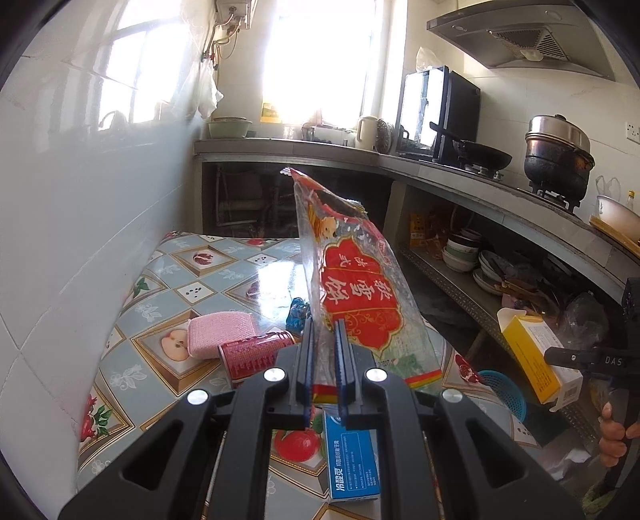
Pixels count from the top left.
Query: how far is pixel (445, 139) from pixel (226, 276) in real life
Measure in centimetres. No need to be exact.
Result: 123 cm
Query: Does the camera see pixel (305, 406) from a shorter distance than pixel (385, 320)?
Result: yes
Query: i need the depth for pixel (496, 132)
Measure in centimetres. No need to be exact.
Result: 95 cm
Query: Tell me the distance between the camera and pixel (445, 139). Measure in centimetres. No need to be exact.
Result: 104 cm
Query: Report the depth value at pixel (226, 276). Measure in centimetres. No need to be exact.
Result: 52 cm
Query: What's the depth to pixel (252, 205), in centimetres? No need to be exact.
Result: 158 cm
Query: Tell me the distance between the camera and pixel (172, 227). Measure in centimetres. No need to be exact.
Result: 74 cm
